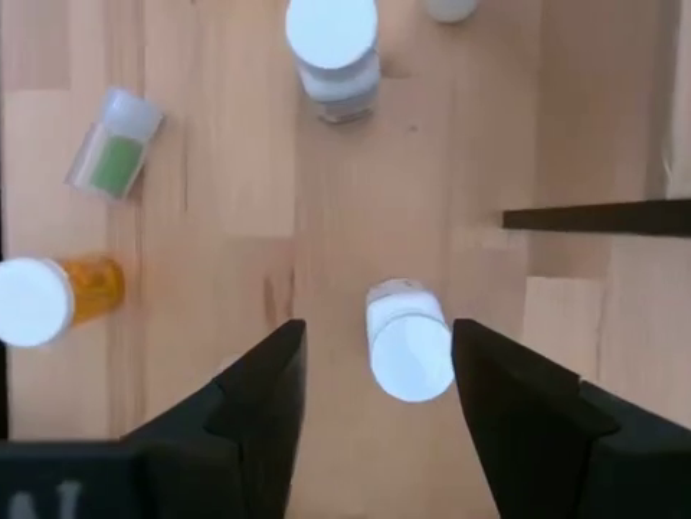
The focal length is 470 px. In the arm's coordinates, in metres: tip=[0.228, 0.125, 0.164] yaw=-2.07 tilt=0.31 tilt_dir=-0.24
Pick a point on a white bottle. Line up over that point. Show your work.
White bottle: pixel (334, 52)
Where the gripper would land: (379, 273)
Offset right in the picture ≈ -0.019 m
Offset up in the picture ≈ 0.100 m
Picture right, in the arm's axes = (cos(yaw), sin(yaw)) = (cos(-2.07), sin(-2.07)) = (-0.479, -0.878)
Picture up, in the arm's axes = (-sin(yaw), cos(yaw)) = (0.878, -0.479)
Move = offset right × picture right + offset up × picture up = -0.019 × (-0.479, -0.878) + 0.100 × (0.878, -0.479) = (0.097, -0.031) m
Target = tip + move = (0.228, 0.125) + (0.097, -0.031) = (0.325, 0.094) m
Distance to move = √(0.097² + (-0.031)²) = 0.102 m
Lined up before the move (within 0.02 m)? 0.102 ≥ 0.02, so no
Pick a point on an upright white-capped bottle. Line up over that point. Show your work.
Upright white-capped bottle: pixel (409, 342)
Where the gripper would land: (379, 273)
Offset right in the picture ≈ 0.012 m
Offset up in the picture ≈ -0.023 m
Picture right, in the arm's axes = (cos(yaw), sin(yaw)) = (cos(-2.07), sin(-2.07)) = (-0.479, -0.878)
Picture up, in the arm's axes = (-sin(yaw), cos(yaw)) = (0.878, -0.479)
Move = offset right × picture right + offset up × picture up = 0.012 × (-0.479, -0.878) + (-0.023) × (0.878, -0.479) = (-0.026, 0.000) m
Target = tip + move = (0.228, 0.125) + (-0.026, 0.000) = (0.202, 0.125) m
Distance to move = √((-0.026)² + 0.000²) = 0.026 m
Lined up before the move (within 0.02 m)? 0.026 ≥ 0.02, so no
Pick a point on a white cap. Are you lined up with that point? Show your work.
White cap: pixel (42, 300)
Where the gripper would land: (379, 273)
Offset right in the picture ≈ -0.164 m
Offset up in the picture ≈ -0.009 m
Picture right, in the arm's axes = (cos(yaw), sin(yaw)) = (cos(-2.07), sin(-2.07)) = (-0.479, -0.878)
Picture up, in the arm's axes = (-sin(yaw), cos(yaw)) = (0.878, -0.479)
Move = offset right × picture right + offset up × picture up = -0.164 × (-0.479, -0.878) + (-0.009) × (0.878, -0.479) = (0.071, 0.148) m
Target = tip + move = (0.228, 0.125) + (0.071, 0.148) = (0.299, 0.273) m
Distance to move = √(0.071² + 0.148²) = 0.164 m
Lined up (within 0.02 m)? 0.164 ≥ 0.02, so no
